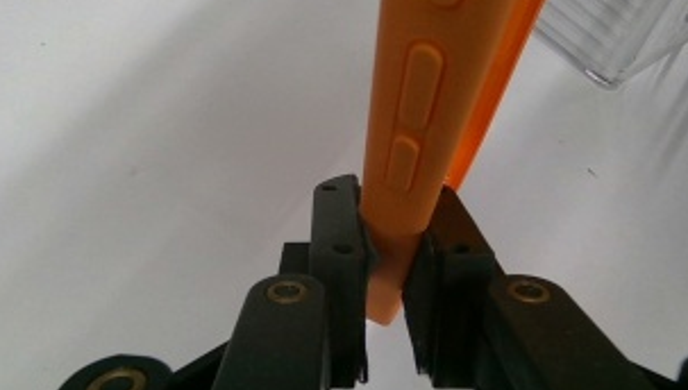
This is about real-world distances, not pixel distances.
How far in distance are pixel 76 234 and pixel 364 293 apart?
0.420ft

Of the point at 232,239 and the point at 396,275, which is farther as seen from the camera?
the point at 232,239

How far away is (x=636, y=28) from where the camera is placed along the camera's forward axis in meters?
0.232

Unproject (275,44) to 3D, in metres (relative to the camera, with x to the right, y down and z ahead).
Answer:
(-0.027, -0.060, 0.201)

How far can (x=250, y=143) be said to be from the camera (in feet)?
0.619

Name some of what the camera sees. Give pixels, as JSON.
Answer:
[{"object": "clear plastic box", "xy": [664, 5]}]

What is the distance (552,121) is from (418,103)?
0.167 meters

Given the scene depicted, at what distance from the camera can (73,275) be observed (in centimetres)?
16.6

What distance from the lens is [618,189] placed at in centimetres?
21.2

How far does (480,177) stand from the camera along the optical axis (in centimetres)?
20.1

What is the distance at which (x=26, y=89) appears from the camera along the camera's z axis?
0.589 ft

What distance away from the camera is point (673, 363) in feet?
0.639

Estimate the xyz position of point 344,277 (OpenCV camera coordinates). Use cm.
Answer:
(0.0, 1.4, 8.3)

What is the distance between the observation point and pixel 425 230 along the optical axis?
0.307 ft

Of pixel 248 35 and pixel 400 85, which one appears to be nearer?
pixel 400 85

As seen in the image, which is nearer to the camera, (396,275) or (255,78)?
(396,275)

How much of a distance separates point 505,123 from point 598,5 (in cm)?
7.9

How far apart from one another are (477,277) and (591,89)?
176 mm
